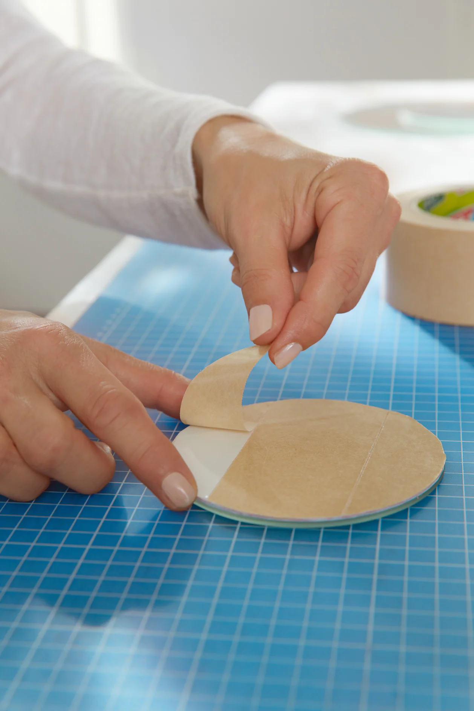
In the depth comparison of the spot at (108, 520) and the spot at (166, 206), the closer one is the spot at (108, 520).
Comparing the spot at (417, 353) and the peeled paper flap at (221, 392), the more distant object is the spot at (417, 353).
The circular kraft paper cover at (313, 463) sits four hundred eighteen millimetres from the camera.
The camera is separated from the spot at (250, 452) by four hundred twenty-eight millimetres.
